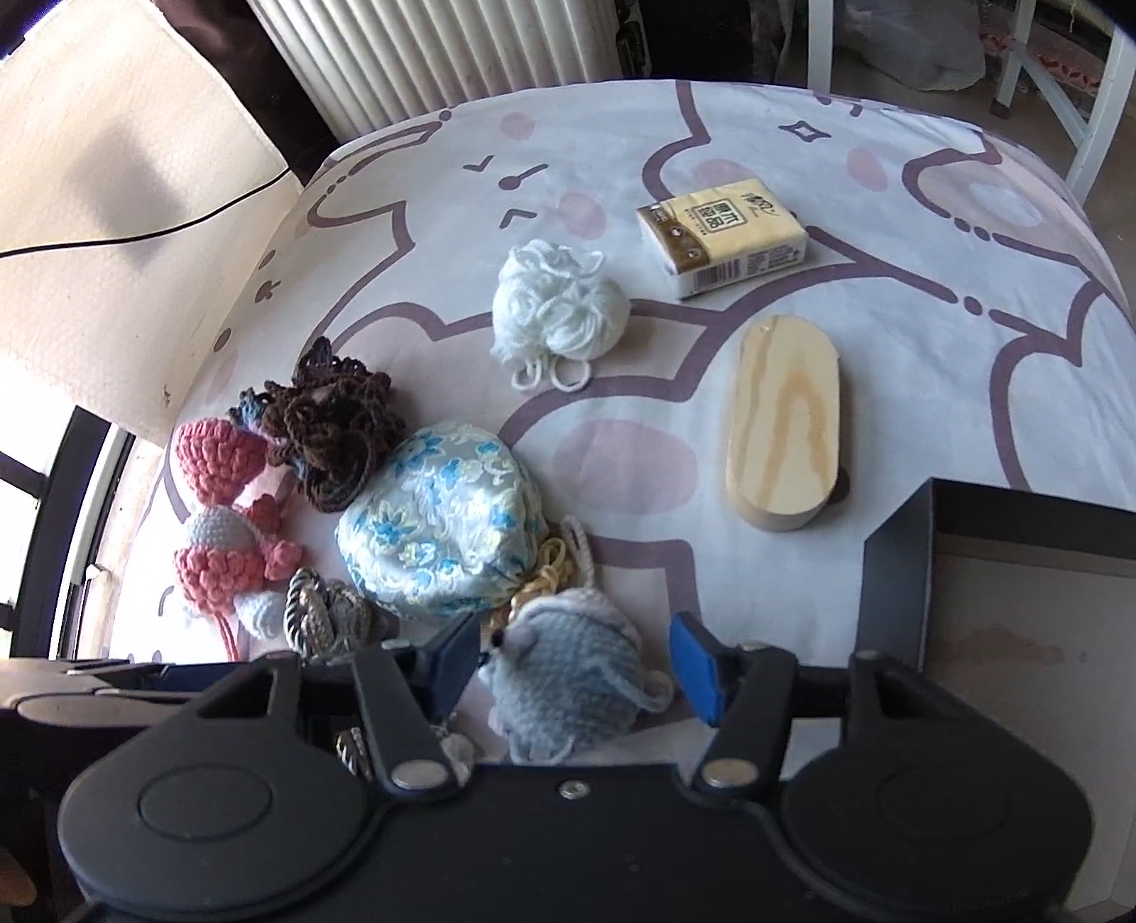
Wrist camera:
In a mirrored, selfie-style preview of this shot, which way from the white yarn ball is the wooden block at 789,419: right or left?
left
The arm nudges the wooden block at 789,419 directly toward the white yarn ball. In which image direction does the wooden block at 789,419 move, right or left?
left
